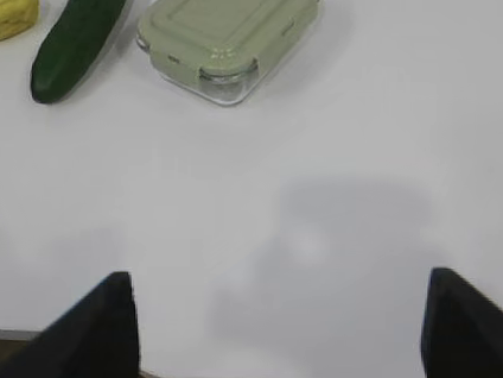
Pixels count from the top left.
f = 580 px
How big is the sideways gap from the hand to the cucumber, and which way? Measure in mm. left by 149
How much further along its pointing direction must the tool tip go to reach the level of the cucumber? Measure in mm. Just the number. 375
